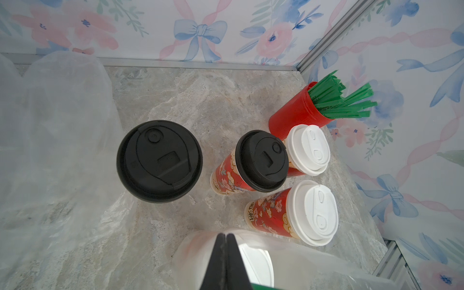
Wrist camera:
Checking alignment with the white-lidded cup at (308, 150): does the arm go left or right? Answer in a sentence.
It's right for the white-lidded cup at (308, 150).
how far sideways is the white lid at (311, 206) from the tool tip
Answer in a sentence.
That's 11.8 cm to the right.
